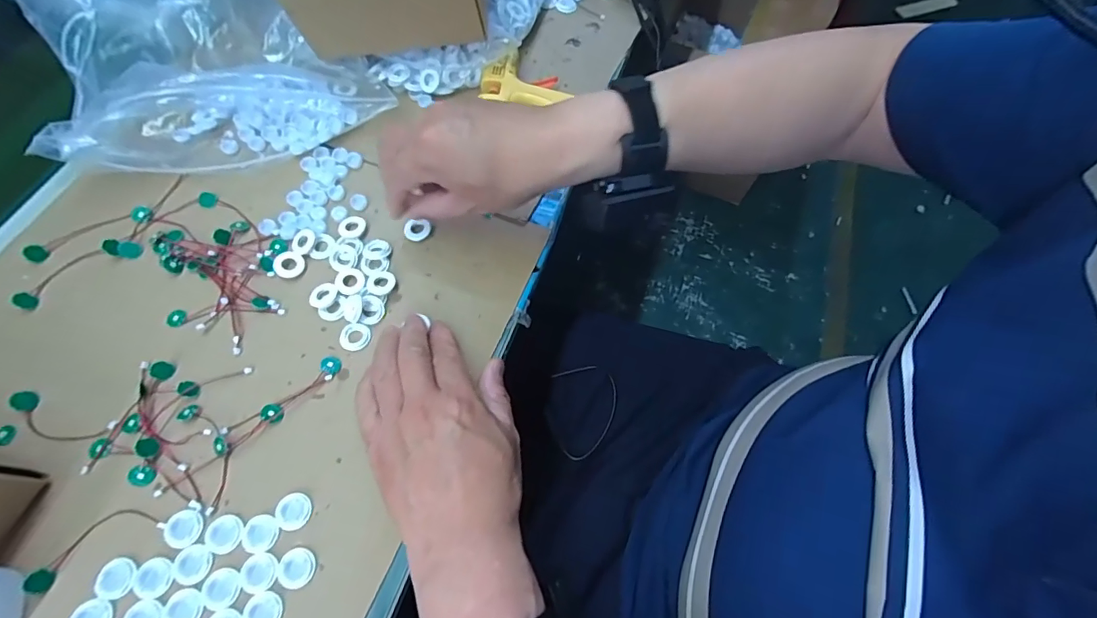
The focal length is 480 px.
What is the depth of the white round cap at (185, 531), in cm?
31.8
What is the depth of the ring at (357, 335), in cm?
38.1
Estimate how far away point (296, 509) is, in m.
0.32
